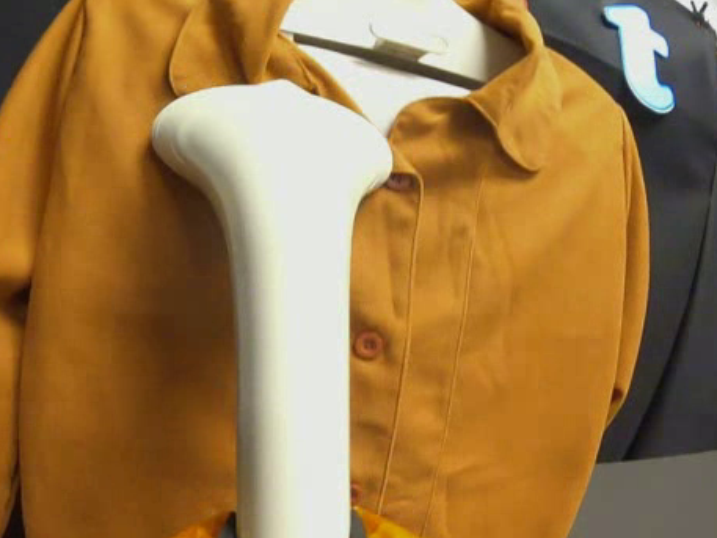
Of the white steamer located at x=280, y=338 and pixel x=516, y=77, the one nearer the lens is the white steamer located at x=280, y=338.
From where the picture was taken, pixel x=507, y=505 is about 28.3 cm away.
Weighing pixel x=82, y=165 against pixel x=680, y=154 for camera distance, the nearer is pixel x=82, y=165.
